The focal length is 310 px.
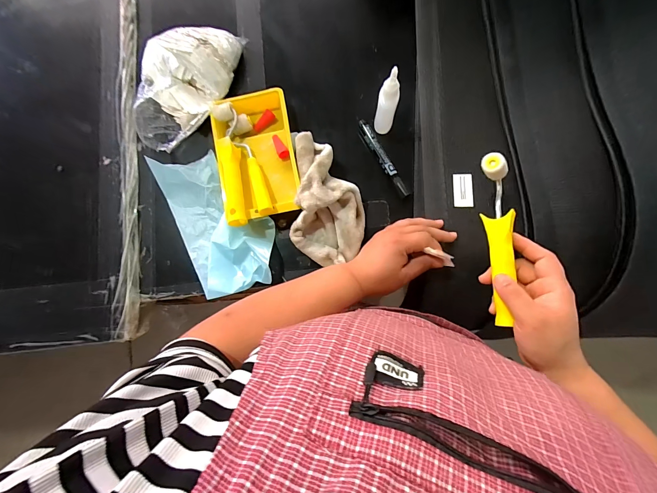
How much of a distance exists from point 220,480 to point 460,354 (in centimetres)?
20.6

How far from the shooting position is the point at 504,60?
470mm

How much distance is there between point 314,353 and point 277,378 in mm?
31

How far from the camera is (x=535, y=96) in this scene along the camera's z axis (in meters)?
0.448

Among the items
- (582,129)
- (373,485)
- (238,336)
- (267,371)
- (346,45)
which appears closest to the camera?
(373,485)

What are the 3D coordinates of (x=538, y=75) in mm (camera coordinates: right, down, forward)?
(308, -251, 454)

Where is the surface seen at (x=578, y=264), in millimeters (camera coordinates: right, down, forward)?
(334, 23, 412)

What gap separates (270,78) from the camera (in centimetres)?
52.8

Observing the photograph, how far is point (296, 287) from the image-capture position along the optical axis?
1.280 ft

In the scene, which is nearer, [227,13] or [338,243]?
[338,243]

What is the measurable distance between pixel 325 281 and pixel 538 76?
0.433m

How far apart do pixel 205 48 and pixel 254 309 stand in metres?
0.423

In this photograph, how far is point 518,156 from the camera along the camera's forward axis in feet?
1.423

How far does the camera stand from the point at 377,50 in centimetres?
52.7

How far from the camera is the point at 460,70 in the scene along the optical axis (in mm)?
489

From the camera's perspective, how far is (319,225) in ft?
1.559

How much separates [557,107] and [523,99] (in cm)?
4.7

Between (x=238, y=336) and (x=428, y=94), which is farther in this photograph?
(x=428, y=94)

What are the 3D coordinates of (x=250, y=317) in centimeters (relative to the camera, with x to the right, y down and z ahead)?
(-8.9, 8.0, 34.9)

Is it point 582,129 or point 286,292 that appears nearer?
point 286,292

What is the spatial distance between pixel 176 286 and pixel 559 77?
2.134ft

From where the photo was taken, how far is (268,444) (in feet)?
0.529

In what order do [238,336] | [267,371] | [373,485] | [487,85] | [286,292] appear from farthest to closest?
[487,85], [286,292], [238,336], [267,371], [373,485]
